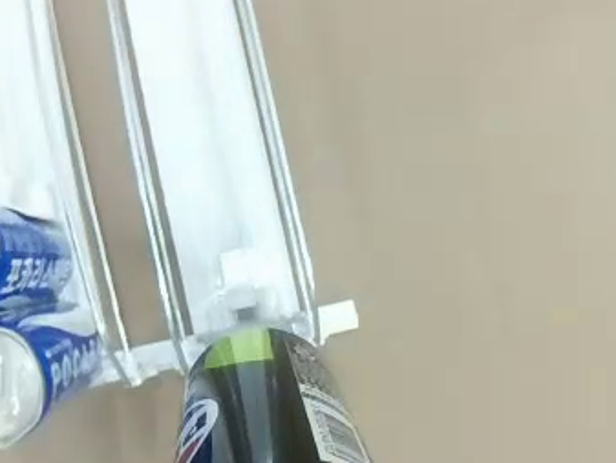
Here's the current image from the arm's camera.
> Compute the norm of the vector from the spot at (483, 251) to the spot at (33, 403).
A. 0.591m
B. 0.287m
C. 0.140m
B
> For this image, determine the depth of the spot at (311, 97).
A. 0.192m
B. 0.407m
B
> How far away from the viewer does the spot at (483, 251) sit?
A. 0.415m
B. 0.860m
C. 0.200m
A
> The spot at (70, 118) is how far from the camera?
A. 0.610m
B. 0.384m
B
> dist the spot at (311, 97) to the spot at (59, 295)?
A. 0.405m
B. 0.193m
B
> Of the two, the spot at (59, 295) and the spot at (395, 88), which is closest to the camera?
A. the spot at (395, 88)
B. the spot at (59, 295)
B
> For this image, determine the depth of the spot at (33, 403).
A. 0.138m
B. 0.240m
B
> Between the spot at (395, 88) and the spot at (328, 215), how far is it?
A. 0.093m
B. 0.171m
A
